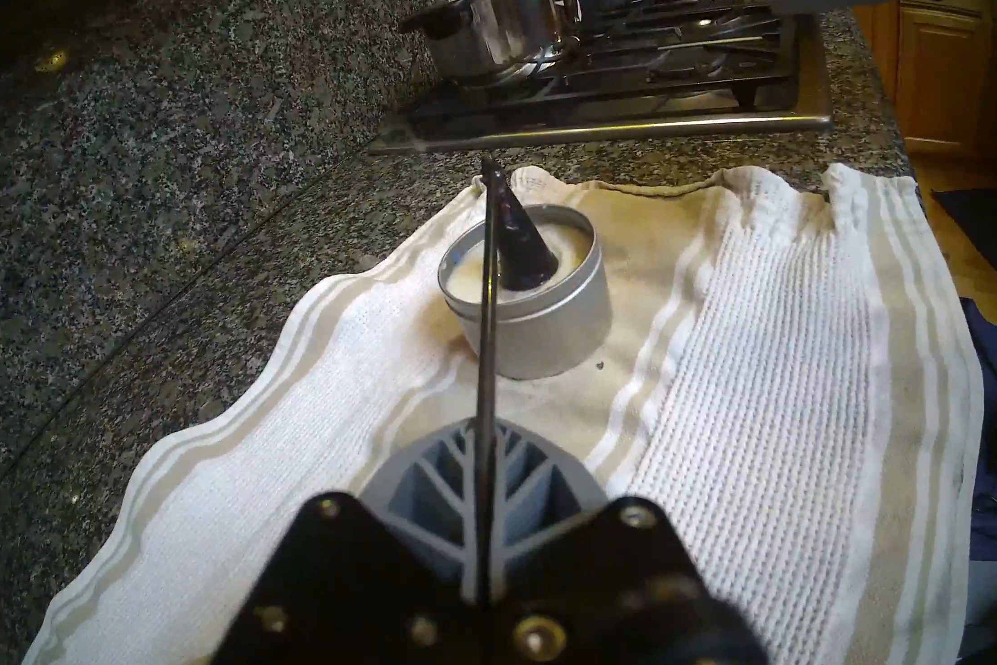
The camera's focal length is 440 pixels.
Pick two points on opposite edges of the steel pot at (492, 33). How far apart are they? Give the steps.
Actual span ≈ 18.5 cm
Edge pixels: (431, 56), (577, 2)
Apparent span = √((577 - 431)² + (56 - 2)²) = 156 px
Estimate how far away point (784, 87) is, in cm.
33.6
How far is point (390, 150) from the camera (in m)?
0.562
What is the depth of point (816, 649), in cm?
10.0
